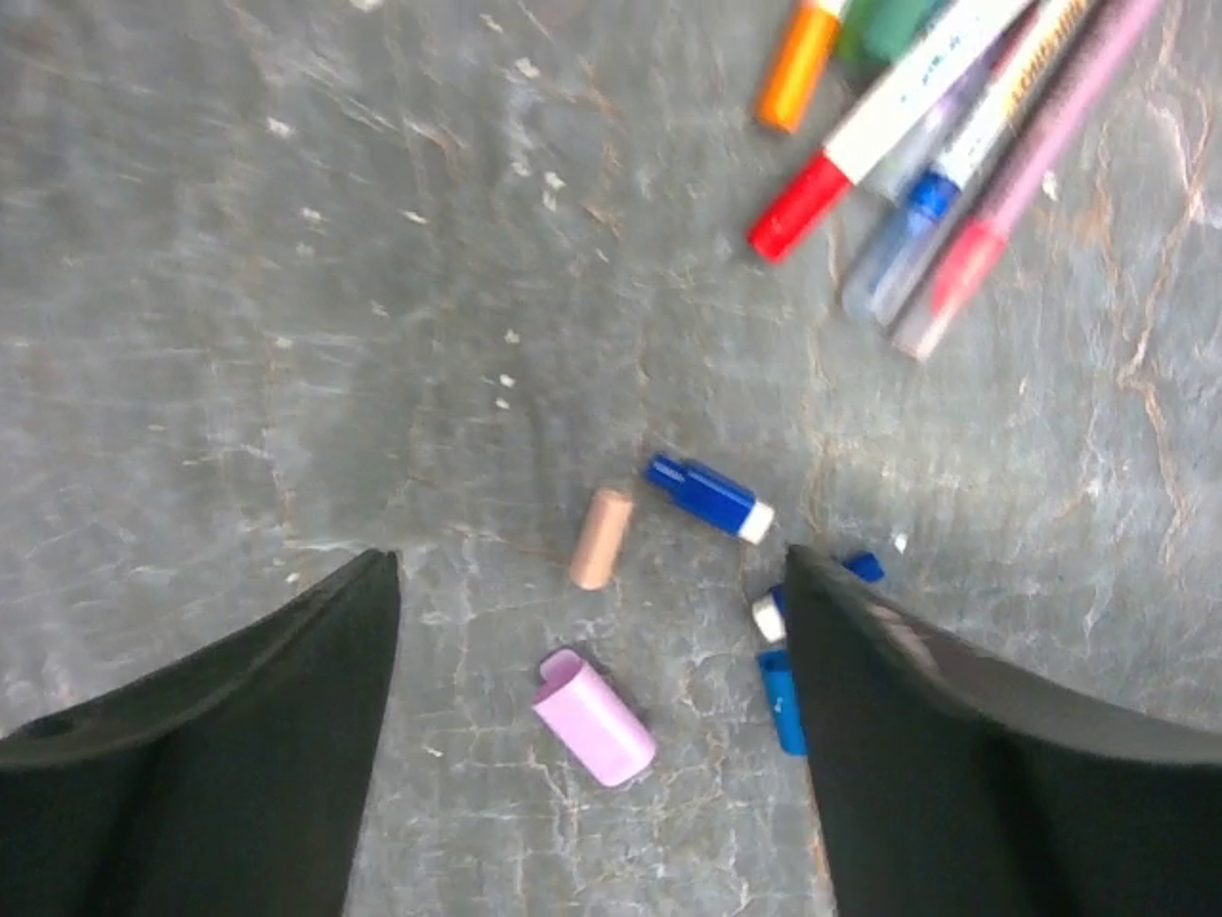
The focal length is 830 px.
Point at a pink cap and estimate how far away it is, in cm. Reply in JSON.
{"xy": [577, 705], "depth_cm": 26.3}
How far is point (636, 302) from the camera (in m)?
0.246
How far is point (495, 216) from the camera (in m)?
0.244
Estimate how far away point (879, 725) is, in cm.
9.8
